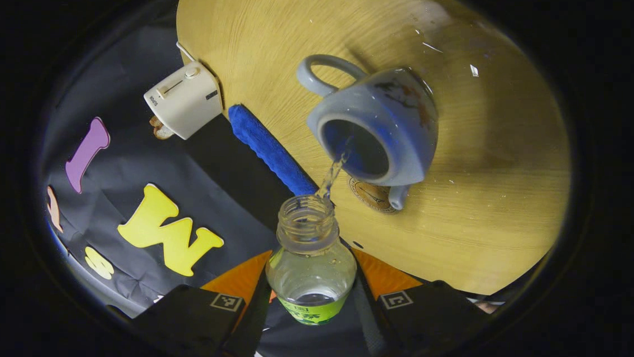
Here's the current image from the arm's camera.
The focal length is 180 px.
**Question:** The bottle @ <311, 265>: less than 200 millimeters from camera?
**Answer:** Yes

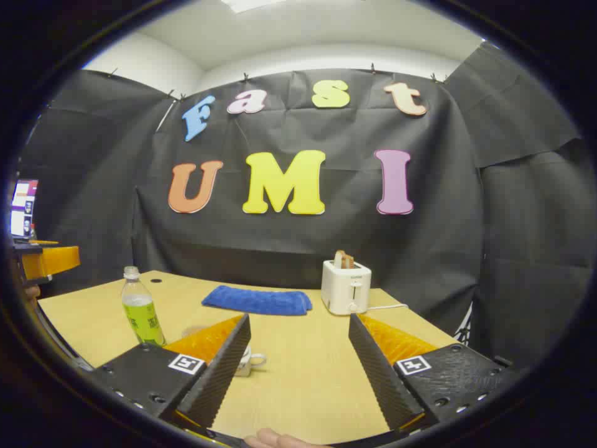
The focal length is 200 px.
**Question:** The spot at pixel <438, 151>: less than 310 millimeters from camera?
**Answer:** No

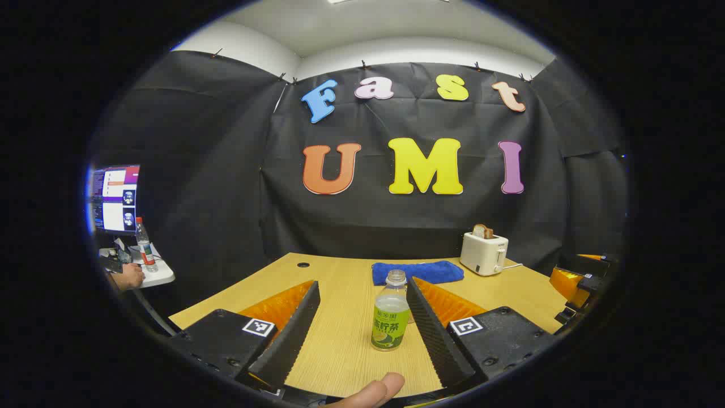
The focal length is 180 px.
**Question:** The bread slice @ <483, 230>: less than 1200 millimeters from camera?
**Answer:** Yes

